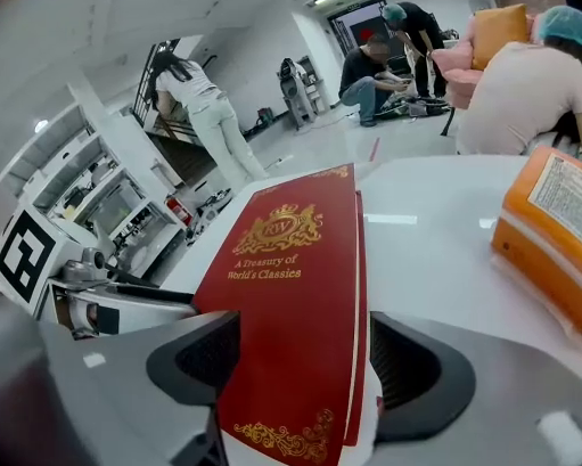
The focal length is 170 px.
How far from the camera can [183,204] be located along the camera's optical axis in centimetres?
211.0

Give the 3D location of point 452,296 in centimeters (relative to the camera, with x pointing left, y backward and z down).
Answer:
(-12.6, -10.0, 5.2)

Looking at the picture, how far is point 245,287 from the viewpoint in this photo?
0.379 feet

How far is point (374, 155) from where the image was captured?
1105 mm

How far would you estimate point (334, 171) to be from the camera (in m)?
0.154

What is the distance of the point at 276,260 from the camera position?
0.119 metres

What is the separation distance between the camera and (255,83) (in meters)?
3.414

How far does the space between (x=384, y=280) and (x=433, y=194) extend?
0.428ft

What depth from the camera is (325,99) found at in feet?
10.032

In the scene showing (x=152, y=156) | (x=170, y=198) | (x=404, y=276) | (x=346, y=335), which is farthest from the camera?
(x=152, y=156)

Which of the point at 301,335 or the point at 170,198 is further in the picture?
the point at 170,198

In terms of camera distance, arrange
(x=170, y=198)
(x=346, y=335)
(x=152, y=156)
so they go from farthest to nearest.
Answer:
(x=152, y=156), (x=170, y=198), (x=346, y=335)

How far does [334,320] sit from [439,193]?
201 millimetres

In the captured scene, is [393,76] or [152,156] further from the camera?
[152,156]

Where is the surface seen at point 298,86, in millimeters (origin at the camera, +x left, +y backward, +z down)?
(-113, -2595, -2718)

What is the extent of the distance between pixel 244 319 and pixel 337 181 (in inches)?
5.04

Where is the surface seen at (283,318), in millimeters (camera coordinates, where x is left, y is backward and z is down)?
(5, -95, 50)

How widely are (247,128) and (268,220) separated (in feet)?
18.121

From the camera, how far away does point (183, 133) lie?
453.8 cm

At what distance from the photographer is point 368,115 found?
1.499 meters

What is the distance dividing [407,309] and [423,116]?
1981 mm

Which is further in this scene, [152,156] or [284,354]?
[152,156]

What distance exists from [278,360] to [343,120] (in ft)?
9.038
